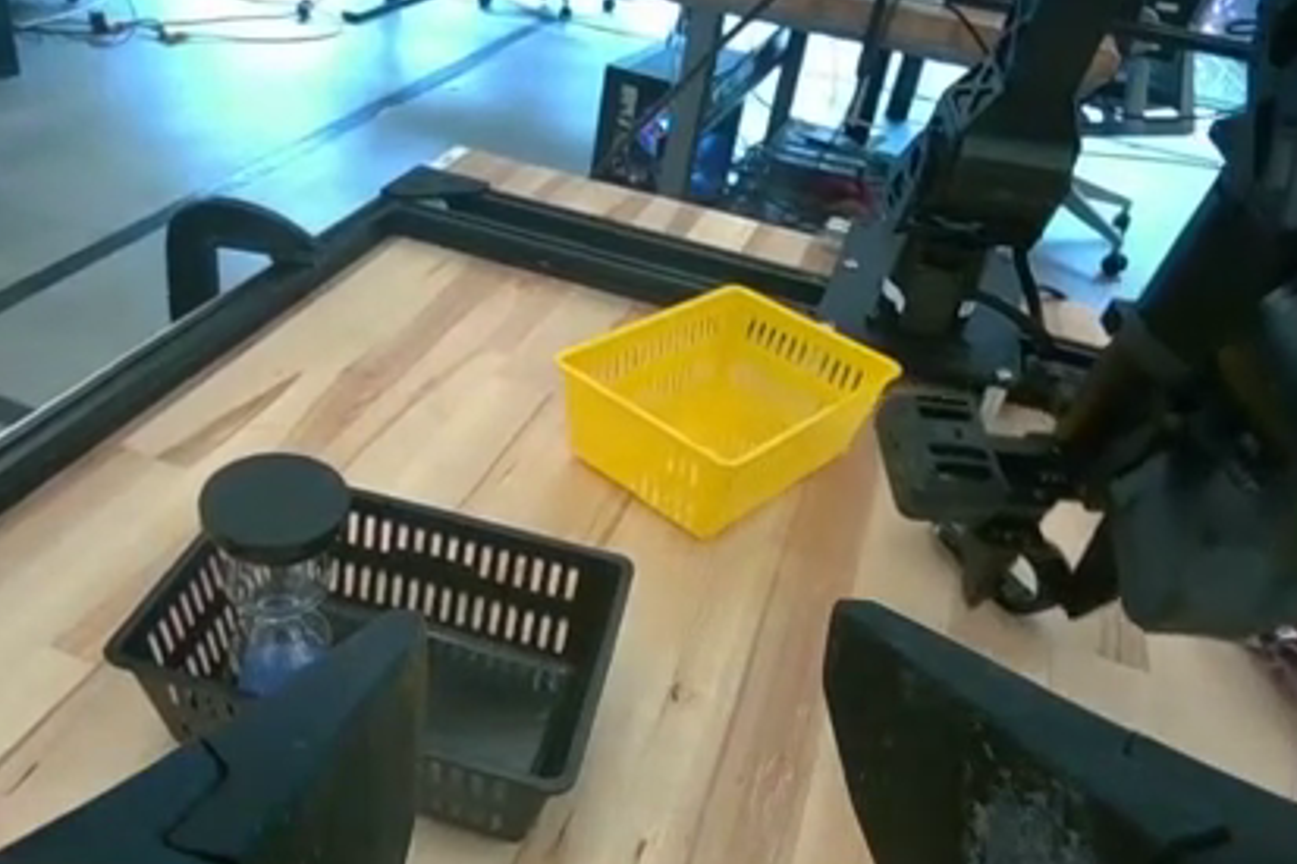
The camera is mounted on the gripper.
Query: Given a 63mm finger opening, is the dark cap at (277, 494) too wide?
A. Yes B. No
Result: B. No
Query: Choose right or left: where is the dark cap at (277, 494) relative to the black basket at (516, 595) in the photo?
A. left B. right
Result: A. left
